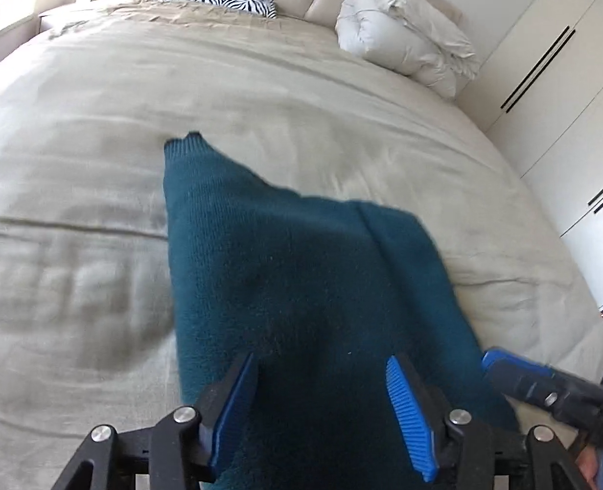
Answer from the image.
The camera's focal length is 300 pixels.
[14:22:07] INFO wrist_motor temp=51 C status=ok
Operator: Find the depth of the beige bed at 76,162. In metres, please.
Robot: 0.202 m
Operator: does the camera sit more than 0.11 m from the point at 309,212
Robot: yep
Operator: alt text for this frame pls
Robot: Gripper with blue finger pads over a dark teal knit item on a bed.
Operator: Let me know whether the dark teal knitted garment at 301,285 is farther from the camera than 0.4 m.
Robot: nope
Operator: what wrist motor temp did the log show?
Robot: The log shows the wrist motor at 51 C.
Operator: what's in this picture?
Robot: A dark teal knitted item is spread on a beige bed in front of black gripper fingers with blue pads, with white bedding and pale cupboards further back.
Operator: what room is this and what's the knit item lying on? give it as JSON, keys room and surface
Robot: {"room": "bedroom", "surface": "bed with a beige cover"}
